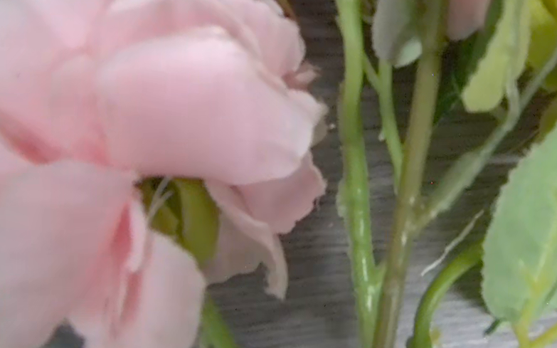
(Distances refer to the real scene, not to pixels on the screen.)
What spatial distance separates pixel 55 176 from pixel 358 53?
5.1cm

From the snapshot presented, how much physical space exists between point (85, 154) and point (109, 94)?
10 mm

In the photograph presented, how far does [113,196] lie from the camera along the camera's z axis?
0.077 meters

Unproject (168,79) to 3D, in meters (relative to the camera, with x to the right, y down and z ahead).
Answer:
(-0.016, -0.014, 0.076)

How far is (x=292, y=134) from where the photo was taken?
8.4cm

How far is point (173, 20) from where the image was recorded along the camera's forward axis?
8.0 centimetres

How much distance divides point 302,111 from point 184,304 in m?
0.036

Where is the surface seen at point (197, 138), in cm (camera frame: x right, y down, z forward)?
(-1.2, -0.6, 8.1)

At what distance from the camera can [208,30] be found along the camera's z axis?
0.078 meters

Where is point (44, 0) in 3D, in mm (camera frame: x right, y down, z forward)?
(-33, -24, 77)

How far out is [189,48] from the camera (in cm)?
7.6

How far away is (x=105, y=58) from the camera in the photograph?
0.249ft

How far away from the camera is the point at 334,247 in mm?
124

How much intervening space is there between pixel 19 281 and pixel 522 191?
81 mm

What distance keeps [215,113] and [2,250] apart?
1.36 inches

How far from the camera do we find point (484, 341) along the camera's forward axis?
0.125m

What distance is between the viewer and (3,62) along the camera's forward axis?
0.248ft

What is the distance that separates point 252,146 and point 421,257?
0.064 m
